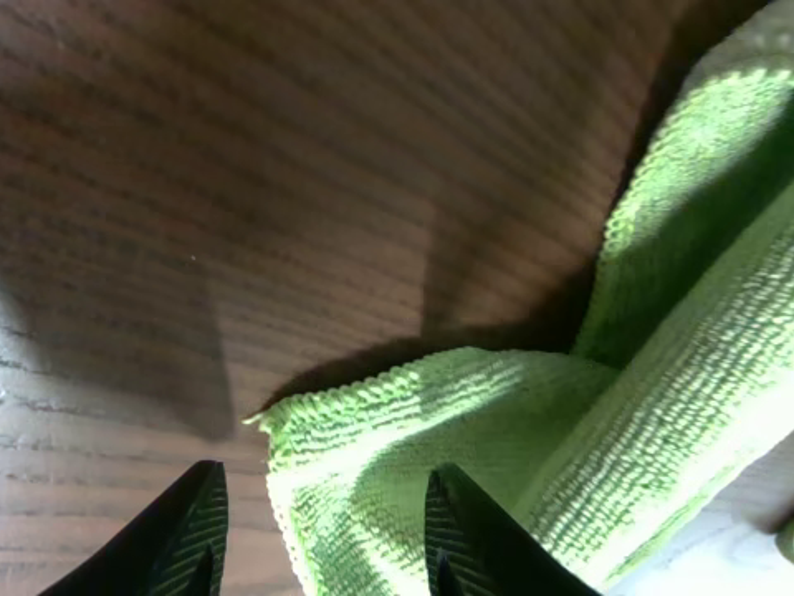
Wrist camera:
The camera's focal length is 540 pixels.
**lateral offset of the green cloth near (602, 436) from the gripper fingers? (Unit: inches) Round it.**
2 in to the right

